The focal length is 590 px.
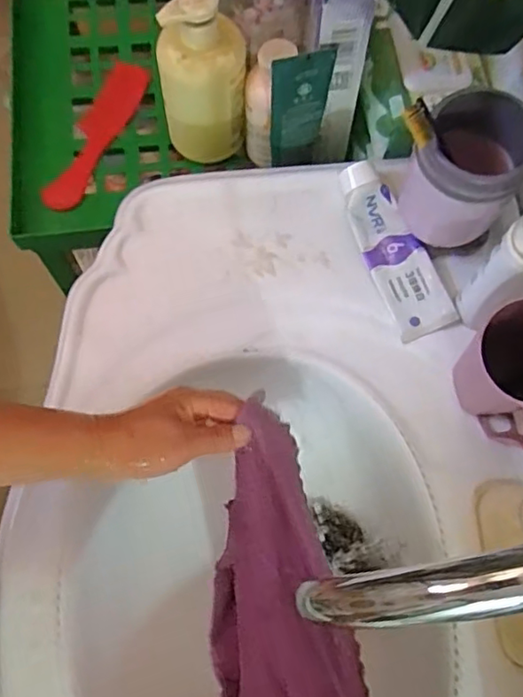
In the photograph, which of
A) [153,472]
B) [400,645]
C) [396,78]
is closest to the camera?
[153,472]

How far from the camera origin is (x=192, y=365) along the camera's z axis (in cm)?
53.1

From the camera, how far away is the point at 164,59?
58.0 centimetres

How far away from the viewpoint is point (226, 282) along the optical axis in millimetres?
547

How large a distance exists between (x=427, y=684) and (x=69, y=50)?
0.798 meters

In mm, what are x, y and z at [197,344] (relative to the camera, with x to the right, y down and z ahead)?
(-58, -4, 529)

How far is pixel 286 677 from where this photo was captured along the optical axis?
1.212ft

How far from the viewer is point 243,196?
567mm

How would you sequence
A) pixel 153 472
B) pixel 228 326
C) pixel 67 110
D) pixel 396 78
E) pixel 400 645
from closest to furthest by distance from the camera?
pixel 153 472 < pixel 400 645 < pixel 228 326 < pixel 396 78 < pixel 67 110

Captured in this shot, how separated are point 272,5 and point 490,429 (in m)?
0.436

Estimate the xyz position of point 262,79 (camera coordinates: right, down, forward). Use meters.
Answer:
(0.001, -0.265, 0.600)

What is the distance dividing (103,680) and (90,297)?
355 millimetres

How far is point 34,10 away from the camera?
747mm

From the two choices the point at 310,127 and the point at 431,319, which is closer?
the point at 431,319

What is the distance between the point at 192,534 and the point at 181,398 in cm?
26.0

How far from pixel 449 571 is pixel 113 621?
43.8cm

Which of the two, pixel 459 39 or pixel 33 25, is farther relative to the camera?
pixel 33 25

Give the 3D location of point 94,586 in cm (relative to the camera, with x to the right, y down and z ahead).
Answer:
(-16.6, 23.6, 56.4)

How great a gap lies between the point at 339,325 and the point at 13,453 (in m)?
0.298

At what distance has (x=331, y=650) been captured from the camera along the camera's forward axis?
0.379m

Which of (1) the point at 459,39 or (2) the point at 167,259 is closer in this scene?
(1) the point at 459,39

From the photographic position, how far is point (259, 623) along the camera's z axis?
38.9 cm

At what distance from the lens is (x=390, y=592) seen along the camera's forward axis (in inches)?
8.75
